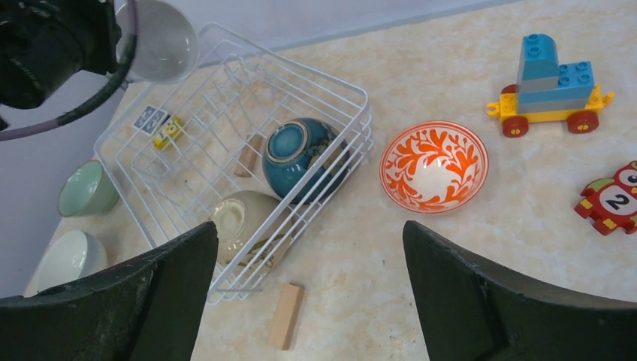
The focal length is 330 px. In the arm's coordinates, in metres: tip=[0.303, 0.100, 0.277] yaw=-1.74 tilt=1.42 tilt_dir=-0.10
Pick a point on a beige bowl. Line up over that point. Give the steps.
Beige bowl: at (240, 218)
Spot straight below the gripper: (409, 314)
Gap right in the picture ≈ -0.171 m
Gap up in the picture ≈ 0.107 m
Picture right, in the arm's axes = (cos(yaw), sin(yaw)) = (cos(-1.74), sin(-1.74)) = (-0.168, -0.986)
Picture up, in the arm's axes = (-sin(yaw), cos(yaw)) = (0.986, -0.168)
Move = gap right × picture right + gap up × picture up = -0.171 × (-0.168, -0.986) + 0.107 × (0.986, -0.168) = (0.134, 0.151) m
Target = tip + move = (0.303, 0.100) + (0.134, 0.151) = (0.437, 0.251) m
Distance to move = √(0.134² + 0.151²) = 0.202 m
Lined up to begin with (within 0.02 m)? 0.202 ≥ 0.02, so no
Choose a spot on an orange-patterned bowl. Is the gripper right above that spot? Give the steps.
Orange-patterned bowl: at (433, 165)
Spot straight below the gripper: (409, 314)
Gap right in the picture ≈ 0.057 m
Gap up in the picture ≈ 0.165 m
Picture right, in the arm's axes = (cos(yaw), sin(yaw)) = (cos(-1.74), sin(-1.74)) = (-0.168, -0.986)
Picture up, in the arm's axes = (-sin(yaw), cos(yaw)) = (0.986, -0.168)
Move = gap right × picture right + gap up × picture up = 0.057 × (-0.168, -0.986) + 0.165 × (0.986, -0.168) = (0.153, -0.084) m
Target = tip + move = (0.303, 0.100) + (0.153, -0.084) = (0.456, 0.016) m
Distance to move = √(0.153² + (-0.084)²) = 0.175 m
Lined up (within 0.02 m)? 0.175 ≥ 0.02, so no
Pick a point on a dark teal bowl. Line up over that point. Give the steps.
Dark teal bowl: at (304, 154)
Spot straight below the gripper: (409, 314)
Gap right in the picture ≈ -0.085 m
Gap up in the picture ≈ 0.173 m
Picture right, in the arm's axes = (cos(yaw), sin(yaw)) = (cos(-1.74), sin(-1.74)) = (-0.168, -0.986)
Picture up, in the arm's axes = (-sin(yaw), cos(yaw)) = (0.986, -0.168)
Move = gap right × picture right + gap up × picture up = -0.085 × (-0.168, -0.986) + 0.173 × (0.986, -0.168) = (0.185, 0.055) m
Target = tip + move = (0.303, 0.100) + (0.185, 0.055) = (0.488, 0.155) m
Distance to move = √(0.185² + 0.055²) = 0.193 m
Lined up to begin with (within 0.02 m)? 0.193 ≥ 0.02, so no
